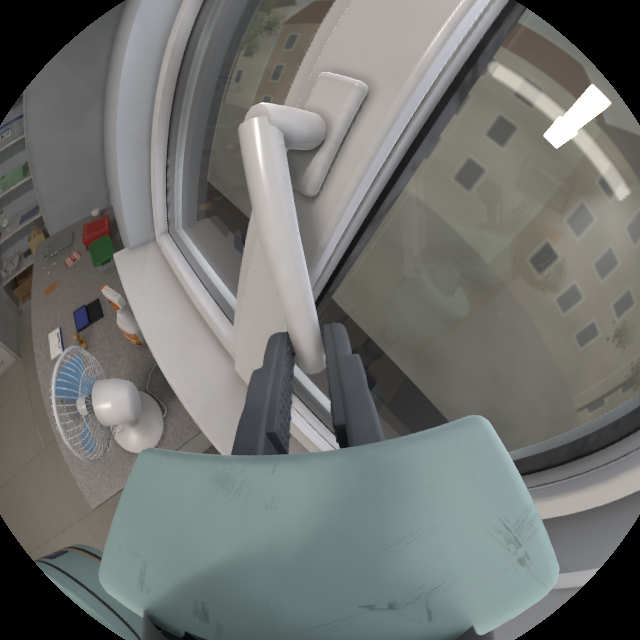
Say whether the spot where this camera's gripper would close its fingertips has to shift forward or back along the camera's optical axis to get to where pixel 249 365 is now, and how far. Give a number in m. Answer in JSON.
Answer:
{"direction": "forward", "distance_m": 0.190}

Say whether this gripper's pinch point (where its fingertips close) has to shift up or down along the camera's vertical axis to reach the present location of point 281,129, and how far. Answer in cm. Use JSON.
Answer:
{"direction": "up", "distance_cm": 7.4}

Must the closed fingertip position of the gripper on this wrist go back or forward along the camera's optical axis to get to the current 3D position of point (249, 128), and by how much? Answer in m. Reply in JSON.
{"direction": "back", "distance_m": 0.076}

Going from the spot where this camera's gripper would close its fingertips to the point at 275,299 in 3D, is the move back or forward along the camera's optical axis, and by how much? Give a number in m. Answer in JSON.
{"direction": "forward", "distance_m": 0.057}

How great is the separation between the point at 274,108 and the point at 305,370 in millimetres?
122

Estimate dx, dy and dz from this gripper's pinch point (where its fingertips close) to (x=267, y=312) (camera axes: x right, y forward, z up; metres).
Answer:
(-0.043, 0.076, 0.009)

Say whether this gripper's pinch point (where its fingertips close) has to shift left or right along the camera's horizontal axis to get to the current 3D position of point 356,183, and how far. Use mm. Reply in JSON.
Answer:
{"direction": "right", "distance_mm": 25}

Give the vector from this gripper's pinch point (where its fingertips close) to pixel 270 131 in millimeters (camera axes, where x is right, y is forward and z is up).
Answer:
(-11, -73, 71)

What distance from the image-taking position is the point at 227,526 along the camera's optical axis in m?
0.025

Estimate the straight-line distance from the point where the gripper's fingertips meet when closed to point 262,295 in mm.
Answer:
85

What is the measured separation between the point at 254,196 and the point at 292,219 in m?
0.017

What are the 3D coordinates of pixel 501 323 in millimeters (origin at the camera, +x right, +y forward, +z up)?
(1471, 1418, -28)

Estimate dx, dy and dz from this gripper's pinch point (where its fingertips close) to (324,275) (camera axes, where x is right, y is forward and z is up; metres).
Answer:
(0.011, 0.040, 0.036)

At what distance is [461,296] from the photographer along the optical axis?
1582 millimetres

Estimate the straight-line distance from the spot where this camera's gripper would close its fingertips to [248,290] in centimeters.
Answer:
10.8

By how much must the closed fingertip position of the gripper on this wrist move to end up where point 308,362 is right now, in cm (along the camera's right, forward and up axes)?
(0.1, -2.3, -2.0)

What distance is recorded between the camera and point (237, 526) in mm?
25

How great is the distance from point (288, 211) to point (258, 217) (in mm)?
12

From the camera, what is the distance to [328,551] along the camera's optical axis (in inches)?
0.81

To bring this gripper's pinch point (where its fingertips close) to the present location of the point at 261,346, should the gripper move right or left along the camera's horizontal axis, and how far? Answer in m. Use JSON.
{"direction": "left", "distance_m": 0.062}
